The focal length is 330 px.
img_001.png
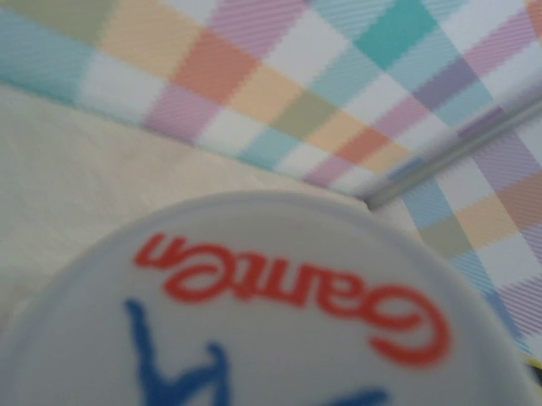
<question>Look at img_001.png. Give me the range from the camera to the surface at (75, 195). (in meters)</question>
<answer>0.354</answer>
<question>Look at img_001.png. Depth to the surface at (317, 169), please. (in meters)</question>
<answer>0.692</answer>
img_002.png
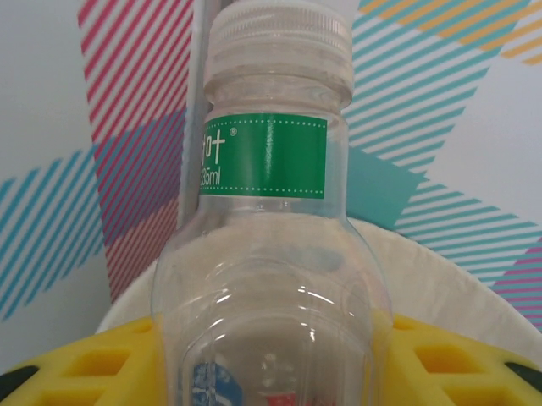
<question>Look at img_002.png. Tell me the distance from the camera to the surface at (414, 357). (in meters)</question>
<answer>0.065</answer>
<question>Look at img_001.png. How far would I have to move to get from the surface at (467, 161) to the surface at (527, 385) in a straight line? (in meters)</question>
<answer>0.786</answer>
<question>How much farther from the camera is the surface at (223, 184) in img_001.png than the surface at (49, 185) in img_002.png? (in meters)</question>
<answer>0.346</answer>
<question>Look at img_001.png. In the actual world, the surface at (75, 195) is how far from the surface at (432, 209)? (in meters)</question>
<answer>0.716</answer>
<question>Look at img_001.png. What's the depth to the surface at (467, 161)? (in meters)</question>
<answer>0.724</answer>
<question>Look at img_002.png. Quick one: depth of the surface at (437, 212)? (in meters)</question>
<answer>0.253</answer>
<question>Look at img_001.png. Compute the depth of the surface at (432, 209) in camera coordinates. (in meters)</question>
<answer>0.763</answer>
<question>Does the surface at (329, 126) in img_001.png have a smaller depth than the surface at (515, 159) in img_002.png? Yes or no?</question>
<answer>no</answer>
